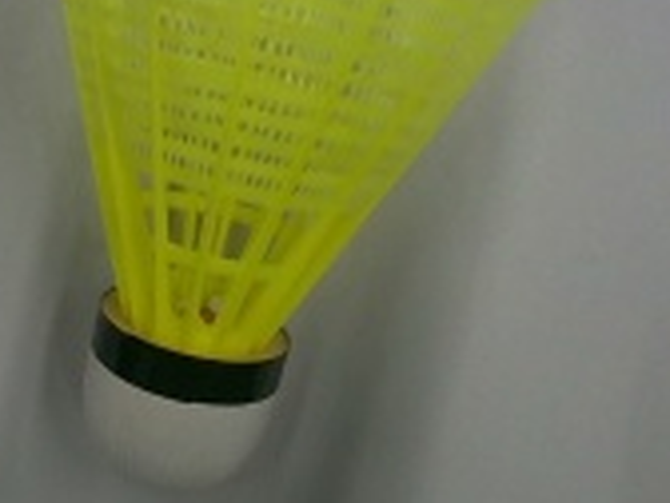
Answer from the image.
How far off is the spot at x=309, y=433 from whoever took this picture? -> Approximately 14.3 centimetres.
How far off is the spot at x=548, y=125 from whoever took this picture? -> Approximately 14.7 centimetres.
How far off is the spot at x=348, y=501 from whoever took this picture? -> Approximately 14.4 centimetres.
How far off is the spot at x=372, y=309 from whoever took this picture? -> Approximately 14.4 centimetres.
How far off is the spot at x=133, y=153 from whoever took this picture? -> Approximately 10.1 centimetres.
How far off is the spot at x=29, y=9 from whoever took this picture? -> Approximately 13.4 centimetres.
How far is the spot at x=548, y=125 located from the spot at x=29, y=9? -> Approximately 8.8 centimetres.
